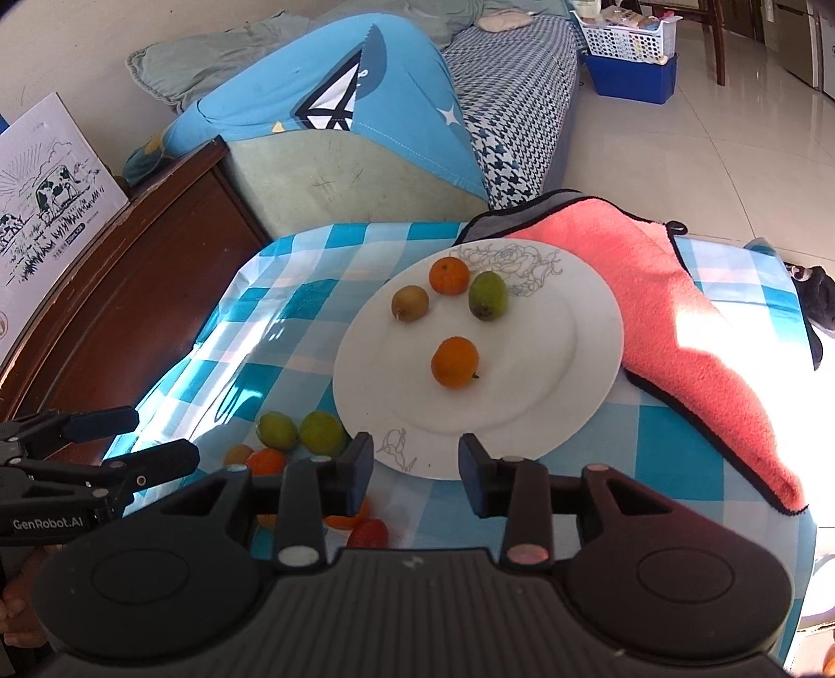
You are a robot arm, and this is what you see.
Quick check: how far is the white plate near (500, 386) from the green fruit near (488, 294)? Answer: Roughly 6.7 cm.
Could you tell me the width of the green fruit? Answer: Around 2.9 cm across.
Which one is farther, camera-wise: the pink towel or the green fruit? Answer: The green fruit, I'd say.
